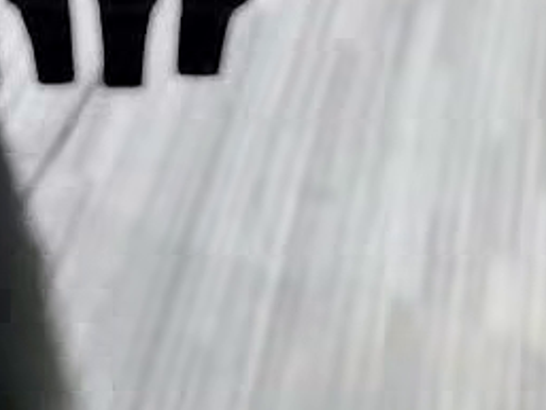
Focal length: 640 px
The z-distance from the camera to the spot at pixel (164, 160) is 70.3 centimetres.
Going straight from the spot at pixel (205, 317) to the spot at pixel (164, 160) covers 17.0 centimetres.
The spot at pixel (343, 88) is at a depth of 78.2 centimetres.
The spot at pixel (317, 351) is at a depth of 70.5 centimetres.
